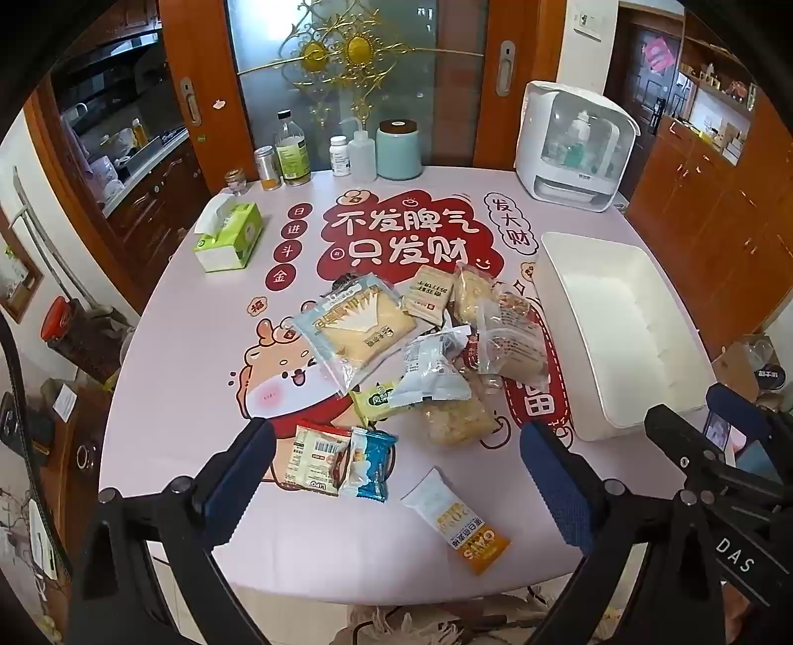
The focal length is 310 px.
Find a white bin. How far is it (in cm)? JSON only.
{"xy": [629, 352], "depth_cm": 39.8}
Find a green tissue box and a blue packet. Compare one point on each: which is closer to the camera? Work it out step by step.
Green tissue box: pixel (227, 249), depth ≈ 46.7 cm
Blue packet: pixel (370, 446), depth ≈ 32.2 cm
Depths: 32.2 < 46.7
Answer: blue packet
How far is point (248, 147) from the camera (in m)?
0.634
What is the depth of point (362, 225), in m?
0.567
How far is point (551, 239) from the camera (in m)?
0.430
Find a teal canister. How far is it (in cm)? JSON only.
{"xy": [397, 137], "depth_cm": 57.4}
